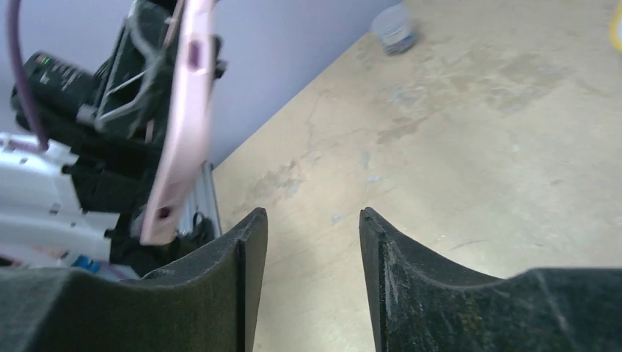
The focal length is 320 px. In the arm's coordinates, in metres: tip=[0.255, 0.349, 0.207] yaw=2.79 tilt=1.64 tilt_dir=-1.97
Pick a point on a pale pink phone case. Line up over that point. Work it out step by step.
Pale pink phone case: pixel (186, 142)
Going straight down, the gripper lands at: (313, 213)
Error right in the picture ≈ -0.005 m
Error up in the picture ≈ -0.012 m (measured parallel to the ground, though from here the point appears above the landing spot)
Picture right, in the arm's axes = (cos(yaw), sin(yaw)) = (cos(2.79), sin(2.79)) = (-0.939, 0.344)
Picture up, in the arm's axes = (-sin(yaw), cos(yaw)) = (-0.344, -0.939)
Move = error right × picture right + error up × picture up = -0.005 × (-0.939, 0.344) + (-0.012) × (-0.344, -0.939) = (0.009, 0.010) m
Goal = tip + move = (0.255, 0.349) + (0.009, 0.010) = (0.264, 0.359) m
Length of the move = √(0.009² + 0.010²) = 0.013 m
Lined up already (within 0.02 m)? 0.013 < 0.02, so yes
